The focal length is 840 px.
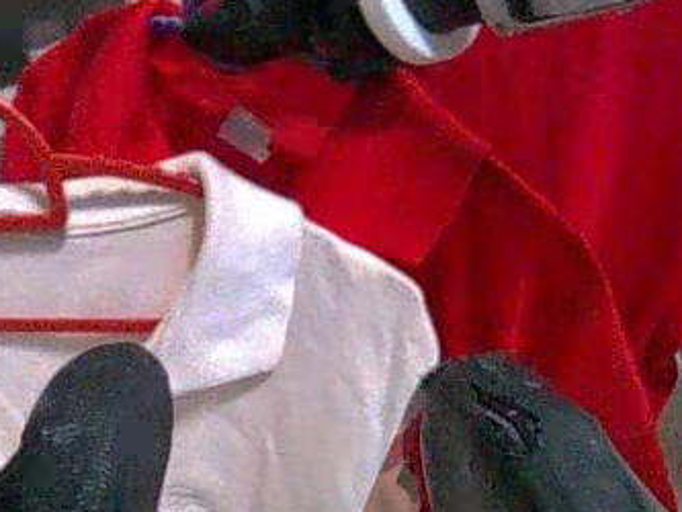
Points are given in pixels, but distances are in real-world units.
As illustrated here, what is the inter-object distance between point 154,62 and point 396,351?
17.3 centimetres

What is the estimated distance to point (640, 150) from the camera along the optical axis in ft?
1.639

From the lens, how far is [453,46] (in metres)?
0.301

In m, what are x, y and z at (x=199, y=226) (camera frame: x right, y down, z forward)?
(-0.049, -0.010, 0.285)

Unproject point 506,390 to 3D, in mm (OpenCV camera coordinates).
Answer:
(17, 14, 87)

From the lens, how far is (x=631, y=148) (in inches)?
19.60

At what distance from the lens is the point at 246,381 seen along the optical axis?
32.1cm

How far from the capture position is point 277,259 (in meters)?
0.290

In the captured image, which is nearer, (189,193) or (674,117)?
(189,193)

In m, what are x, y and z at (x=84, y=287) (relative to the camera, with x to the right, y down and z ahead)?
(-0.096, 0.012, 0.304)

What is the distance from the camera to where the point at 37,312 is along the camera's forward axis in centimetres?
30.9

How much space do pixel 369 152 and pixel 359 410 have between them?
103 mm

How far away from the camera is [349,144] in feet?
1.146

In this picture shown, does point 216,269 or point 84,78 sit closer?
point 216,269

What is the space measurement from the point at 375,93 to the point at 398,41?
0.058m

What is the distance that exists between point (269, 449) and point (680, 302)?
0.314 metres

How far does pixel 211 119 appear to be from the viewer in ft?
1.231

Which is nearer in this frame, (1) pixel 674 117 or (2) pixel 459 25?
(2) pixel 459 25

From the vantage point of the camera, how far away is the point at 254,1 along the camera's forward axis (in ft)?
1.020

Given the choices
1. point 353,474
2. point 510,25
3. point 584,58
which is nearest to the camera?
point 510,25

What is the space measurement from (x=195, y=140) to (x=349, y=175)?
83mm

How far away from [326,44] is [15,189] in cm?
12.5

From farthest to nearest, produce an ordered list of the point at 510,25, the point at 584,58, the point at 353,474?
1. the point at 584,58
2. the point at 353,474
3. the point at 510,25
